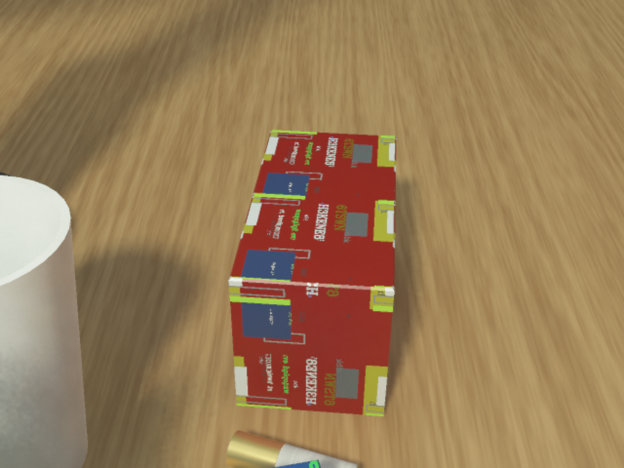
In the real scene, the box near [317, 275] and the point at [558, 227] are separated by 20.4 cm, point to point.
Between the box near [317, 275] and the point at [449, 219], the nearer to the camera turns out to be the box near [317, 275].
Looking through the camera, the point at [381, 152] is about 38.8 cm away.
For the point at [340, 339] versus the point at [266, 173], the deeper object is the point at [266, 173].
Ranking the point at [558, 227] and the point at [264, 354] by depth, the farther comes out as the point at [558, 227].
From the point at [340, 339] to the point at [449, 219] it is 16.7 cm.
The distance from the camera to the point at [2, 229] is 29.9 cm.
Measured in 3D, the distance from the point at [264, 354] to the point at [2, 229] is 11.1 cm.
